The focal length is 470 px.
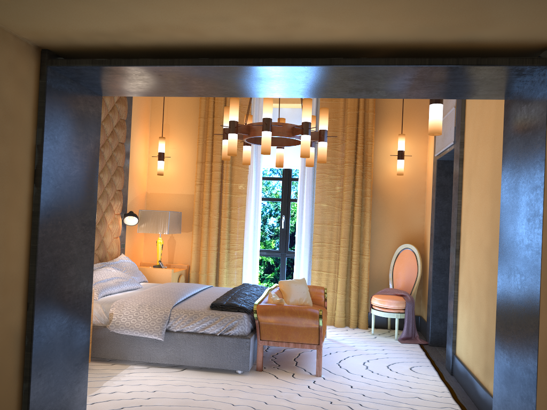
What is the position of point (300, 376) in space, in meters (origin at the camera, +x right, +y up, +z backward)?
(0.24, -1.42, -4.15)

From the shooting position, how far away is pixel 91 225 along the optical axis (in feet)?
9.76

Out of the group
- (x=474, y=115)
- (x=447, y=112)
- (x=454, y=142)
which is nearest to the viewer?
(x=474, y=115)

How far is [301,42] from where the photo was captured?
2223 millimetres

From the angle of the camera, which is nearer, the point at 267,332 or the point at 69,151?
the point at 69,151

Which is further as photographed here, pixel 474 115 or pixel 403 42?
pixel 474 115

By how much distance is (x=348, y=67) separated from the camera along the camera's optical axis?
227cm

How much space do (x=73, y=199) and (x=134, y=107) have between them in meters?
3.89

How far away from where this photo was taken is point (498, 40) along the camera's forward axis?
6.85ft

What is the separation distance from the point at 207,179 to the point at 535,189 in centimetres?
480

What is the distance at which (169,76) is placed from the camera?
8.33ft

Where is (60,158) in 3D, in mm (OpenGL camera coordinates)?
(-1178, 310, -2613)

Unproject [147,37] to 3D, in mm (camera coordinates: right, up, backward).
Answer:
(-594, 841, -2237)

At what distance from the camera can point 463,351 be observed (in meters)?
4.14

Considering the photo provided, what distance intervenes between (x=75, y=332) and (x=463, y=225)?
3350 mm

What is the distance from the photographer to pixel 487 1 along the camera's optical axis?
174 cm

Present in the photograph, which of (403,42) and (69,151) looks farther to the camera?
(69,151)

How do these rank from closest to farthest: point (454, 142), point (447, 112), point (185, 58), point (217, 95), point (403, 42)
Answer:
1. point (403, 42)
2. point (185, 58)
3. point (217, 95)
4. point (454, 142)
5. point (447, 112)

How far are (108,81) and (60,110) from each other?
313mm

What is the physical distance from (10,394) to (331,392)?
2347 millimetres

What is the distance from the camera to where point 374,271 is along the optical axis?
637 cm

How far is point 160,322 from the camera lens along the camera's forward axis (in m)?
4.17

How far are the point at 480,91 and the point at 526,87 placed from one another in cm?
24
